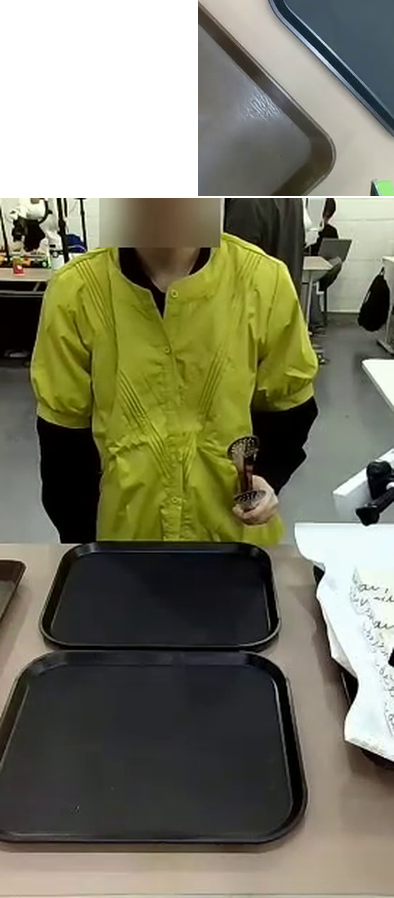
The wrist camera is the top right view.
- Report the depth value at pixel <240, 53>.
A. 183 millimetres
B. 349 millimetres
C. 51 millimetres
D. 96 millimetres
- B
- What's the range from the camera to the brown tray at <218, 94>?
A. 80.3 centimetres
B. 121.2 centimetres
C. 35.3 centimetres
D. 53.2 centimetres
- C
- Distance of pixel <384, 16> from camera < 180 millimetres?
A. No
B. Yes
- A
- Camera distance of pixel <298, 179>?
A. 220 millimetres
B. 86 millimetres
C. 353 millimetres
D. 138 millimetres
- C
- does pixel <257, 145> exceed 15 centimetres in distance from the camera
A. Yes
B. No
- A
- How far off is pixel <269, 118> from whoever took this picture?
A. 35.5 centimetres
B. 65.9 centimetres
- A
